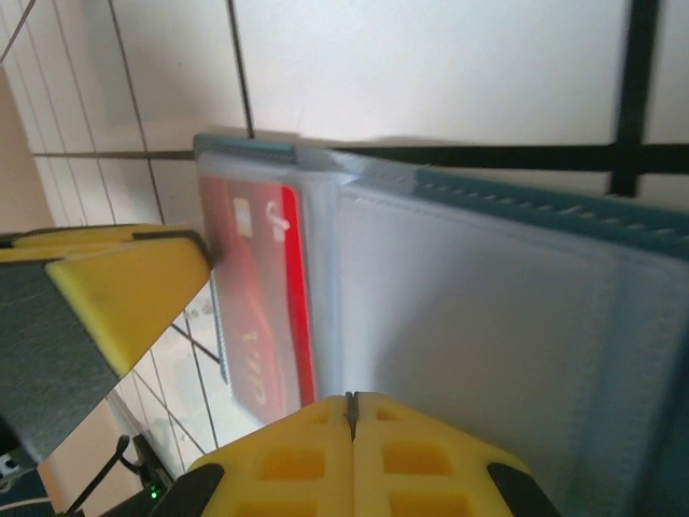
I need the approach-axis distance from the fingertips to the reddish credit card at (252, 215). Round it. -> 0.04 m.
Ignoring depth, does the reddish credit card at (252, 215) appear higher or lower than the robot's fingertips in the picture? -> Higher.
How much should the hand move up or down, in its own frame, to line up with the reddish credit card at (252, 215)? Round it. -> Up: 0.03 m.
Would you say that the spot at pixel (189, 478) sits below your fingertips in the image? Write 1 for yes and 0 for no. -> 1.
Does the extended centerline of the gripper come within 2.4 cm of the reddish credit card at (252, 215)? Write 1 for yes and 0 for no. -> 0
